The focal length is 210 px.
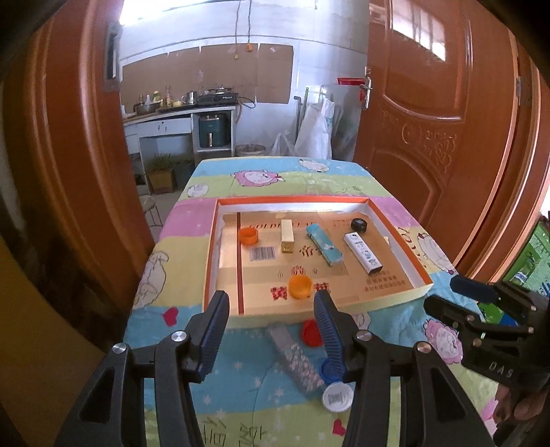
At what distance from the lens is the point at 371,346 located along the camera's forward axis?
0.068m

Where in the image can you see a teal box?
(324,243)

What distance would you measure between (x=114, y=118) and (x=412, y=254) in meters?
0.455

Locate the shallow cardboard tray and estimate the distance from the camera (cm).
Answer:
(395, 300), 22.8 cm

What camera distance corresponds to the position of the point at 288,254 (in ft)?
0.990

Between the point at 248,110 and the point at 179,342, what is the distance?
2138 mm

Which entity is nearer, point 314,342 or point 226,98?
point 314,342

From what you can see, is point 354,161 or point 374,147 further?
point 354,161

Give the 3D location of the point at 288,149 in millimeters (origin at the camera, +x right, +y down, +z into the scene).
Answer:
(102, -615, 1328)

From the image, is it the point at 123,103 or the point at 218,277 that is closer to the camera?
the point at 218,277

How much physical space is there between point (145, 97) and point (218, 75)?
78.7 centimetres

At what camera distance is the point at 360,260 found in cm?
29.4

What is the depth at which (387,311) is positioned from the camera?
0.234 meters

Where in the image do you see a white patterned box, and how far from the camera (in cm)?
(363, 253), 29.3 cm

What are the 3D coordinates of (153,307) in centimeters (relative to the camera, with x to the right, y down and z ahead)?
(-14.7, 8.2, 22.0)

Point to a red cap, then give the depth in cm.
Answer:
[309, 333], 20.8 cm

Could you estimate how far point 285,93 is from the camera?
172.7 centimetres

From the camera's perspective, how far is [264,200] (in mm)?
372

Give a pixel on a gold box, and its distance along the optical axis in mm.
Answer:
(288, 236), 303 mm

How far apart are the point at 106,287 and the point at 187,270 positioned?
116 millimetres

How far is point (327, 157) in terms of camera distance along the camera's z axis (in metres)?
1.442

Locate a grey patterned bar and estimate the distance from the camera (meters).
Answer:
(299, 361), 0.175 meters

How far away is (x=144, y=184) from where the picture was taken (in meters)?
1.692
